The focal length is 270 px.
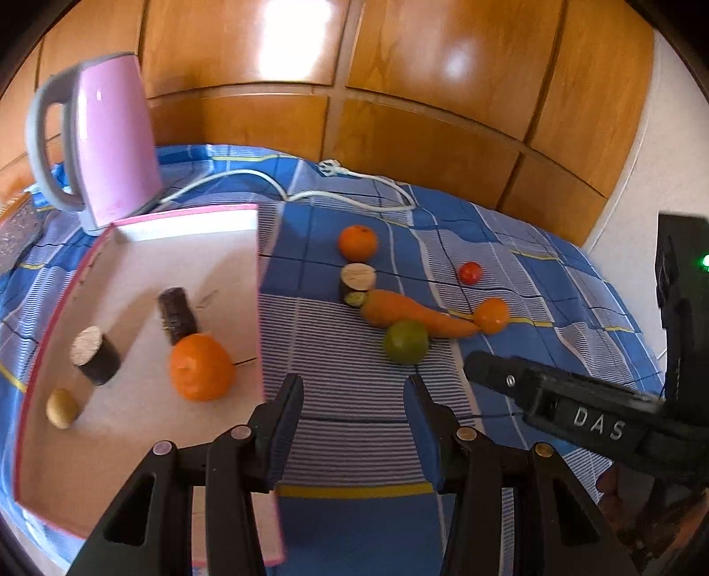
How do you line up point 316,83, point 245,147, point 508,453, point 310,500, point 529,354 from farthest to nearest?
point 245,147 > point 316,83 > point 529,354 > point 310,500 > point 508,453

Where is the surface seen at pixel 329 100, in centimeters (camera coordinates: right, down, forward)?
(-3.7, -34.6, 35.3)

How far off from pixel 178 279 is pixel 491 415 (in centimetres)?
28.4

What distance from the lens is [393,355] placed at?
189 mm

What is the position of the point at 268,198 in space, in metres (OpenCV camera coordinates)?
(-0.103, -0.135, 0.302)

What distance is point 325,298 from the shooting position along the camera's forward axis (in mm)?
231

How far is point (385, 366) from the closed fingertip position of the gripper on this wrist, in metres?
0.069

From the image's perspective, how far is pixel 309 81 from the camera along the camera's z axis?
1.057 feet

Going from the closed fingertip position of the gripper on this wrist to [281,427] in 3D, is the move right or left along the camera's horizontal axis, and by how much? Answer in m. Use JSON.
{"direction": "left", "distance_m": 0.023}

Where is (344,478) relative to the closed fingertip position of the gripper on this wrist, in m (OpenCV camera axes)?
(-0.005, 0.061, 0.002)

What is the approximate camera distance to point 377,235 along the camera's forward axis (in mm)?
311

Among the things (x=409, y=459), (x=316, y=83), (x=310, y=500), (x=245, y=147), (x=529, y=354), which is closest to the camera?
(x=310, y=500)

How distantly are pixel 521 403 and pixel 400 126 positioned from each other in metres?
0.462

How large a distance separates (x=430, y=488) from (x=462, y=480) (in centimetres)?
9.7

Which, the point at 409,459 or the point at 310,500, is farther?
the point at 409,459

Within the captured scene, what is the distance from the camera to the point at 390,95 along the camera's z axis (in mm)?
347

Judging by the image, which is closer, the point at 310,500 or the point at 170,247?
the point at 310,500

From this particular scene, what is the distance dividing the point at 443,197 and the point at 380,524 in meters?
0.476

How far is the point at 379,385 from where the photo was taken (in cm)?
18.3

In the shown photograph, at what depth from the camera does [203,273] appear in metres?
0.217

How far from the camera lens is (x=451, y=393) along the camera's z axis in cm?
18.7

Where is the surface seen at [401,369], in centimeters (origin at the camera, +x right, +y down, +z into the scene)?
(3.6, 4.4, 19.6)

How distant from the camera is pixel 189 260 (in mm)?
225

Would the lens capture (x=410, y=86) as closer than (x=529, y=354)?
No

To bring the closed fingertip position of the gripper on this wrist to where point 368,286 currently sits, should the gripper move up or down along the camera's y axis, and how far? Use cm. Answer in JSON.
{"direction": "up", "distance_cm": 5.3}

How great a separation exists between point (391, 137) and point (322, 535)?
0.524m

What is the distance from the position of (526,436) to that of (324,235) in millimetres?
276
